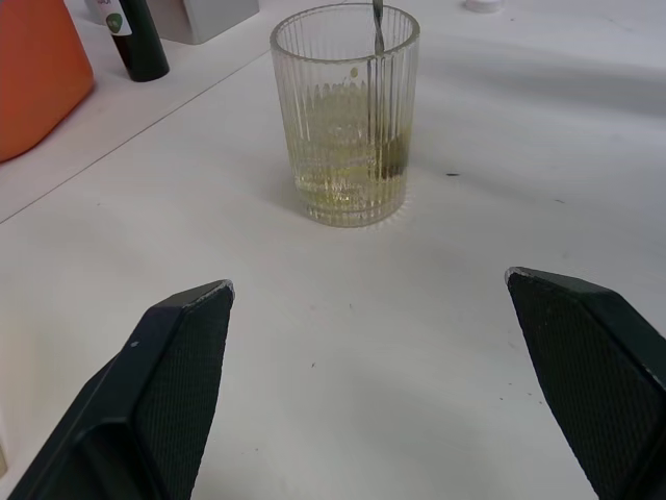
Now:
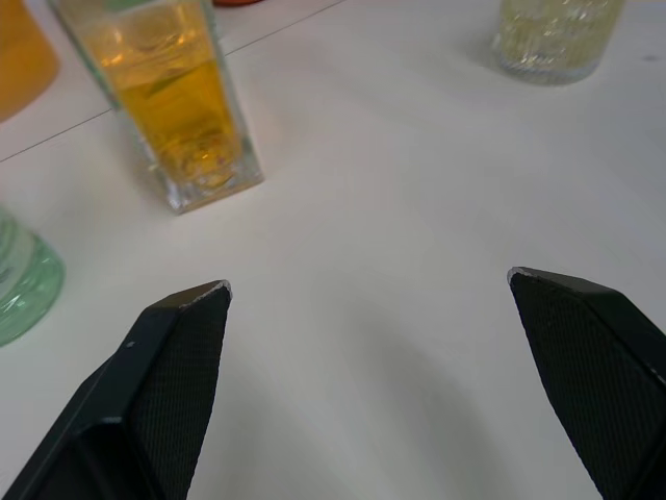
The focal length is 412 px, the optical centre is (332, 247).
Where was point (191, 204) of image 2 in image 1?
out of view
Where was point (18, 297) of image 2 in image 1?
out of view
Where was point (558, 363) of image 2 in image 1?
on the gripper
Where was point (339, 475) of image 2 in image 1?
out of view
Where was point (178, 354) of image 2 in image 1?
on the gripper
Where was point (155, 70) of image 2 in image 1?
out of view
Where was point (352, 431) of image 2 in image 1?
out of view
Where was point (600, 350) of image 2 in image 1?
on the gripper
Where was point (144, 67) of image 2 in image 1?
out of view
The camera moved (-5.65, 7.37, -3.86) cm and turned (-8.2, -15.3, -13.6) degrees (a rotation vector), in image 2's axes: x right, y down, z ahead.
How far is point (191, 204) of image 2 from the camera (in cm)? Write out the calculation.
Same point in image 1: out of view, so can't triangulate
Depth ≈ 22.7 cm
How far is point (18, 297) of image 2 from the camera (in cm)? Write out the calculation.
Same point in image 1: out of view, so can't triangulate
Depth ≈ 18.5 cm
